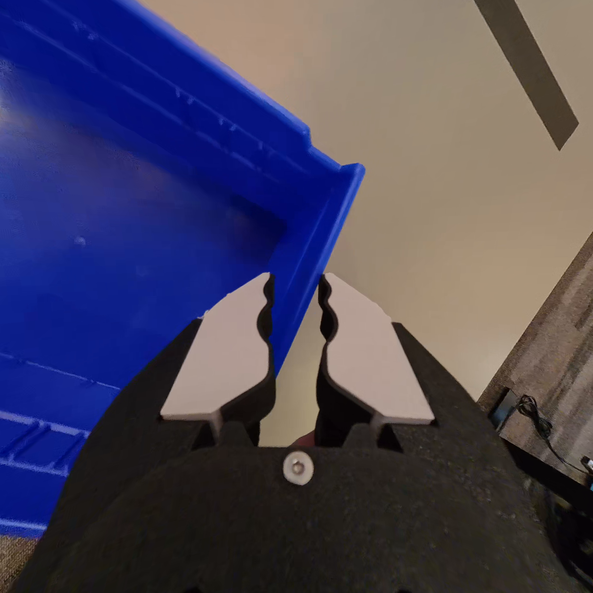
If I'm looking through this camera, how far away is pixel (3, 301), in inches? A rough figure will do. 7 inches
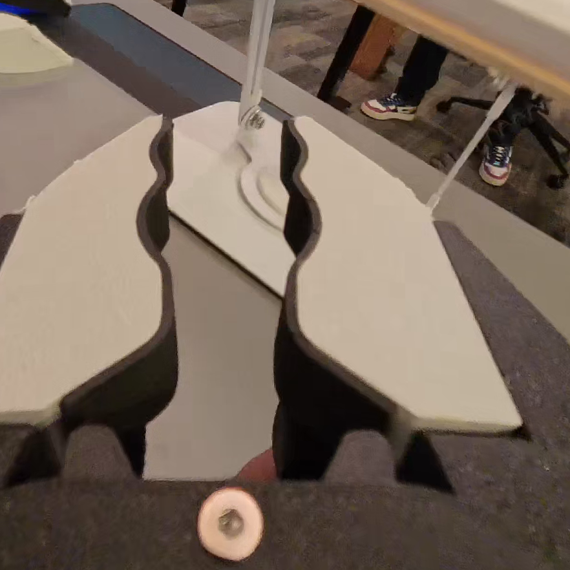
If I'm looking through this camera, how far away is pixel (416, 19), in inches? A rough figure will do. 9 inches
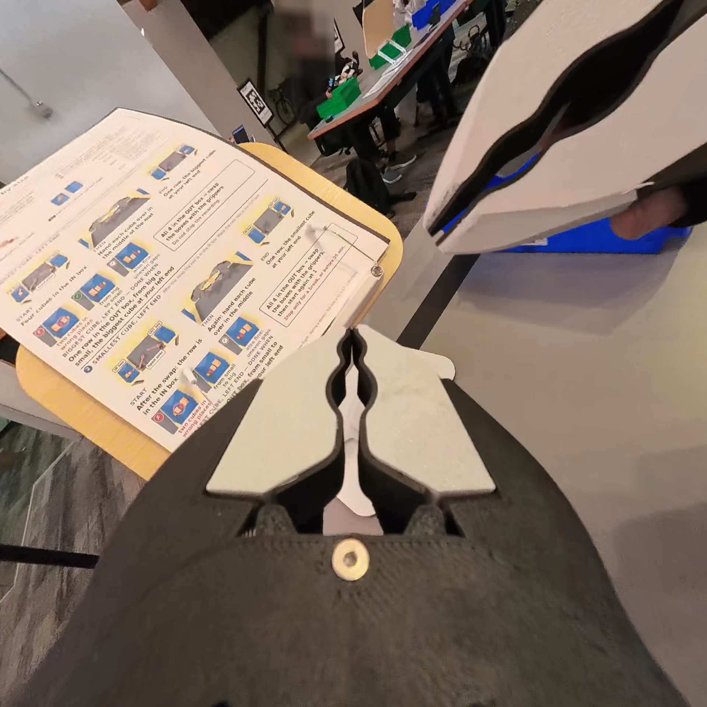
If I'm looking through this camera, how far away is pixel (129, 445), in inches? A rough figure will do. 10 inches
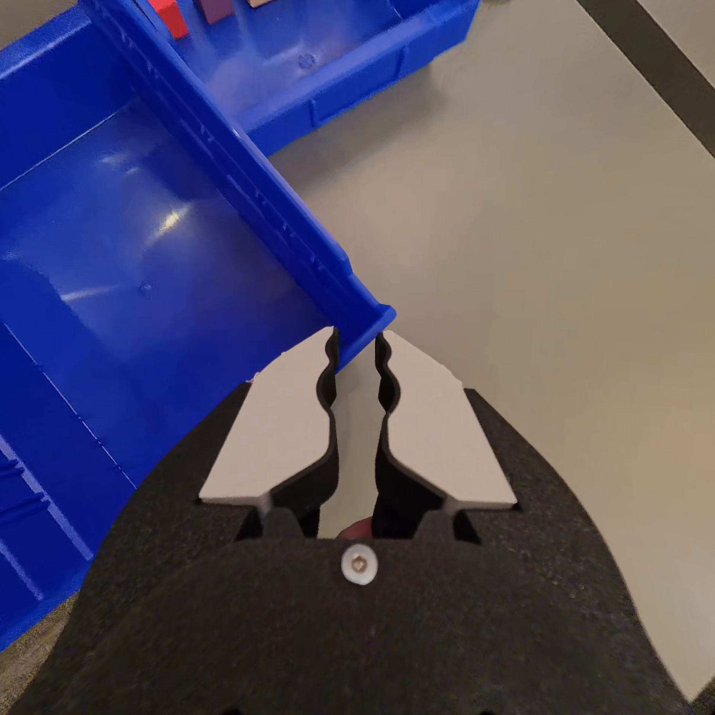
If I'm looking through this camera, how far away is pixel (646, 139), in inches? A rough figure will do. 10 inches
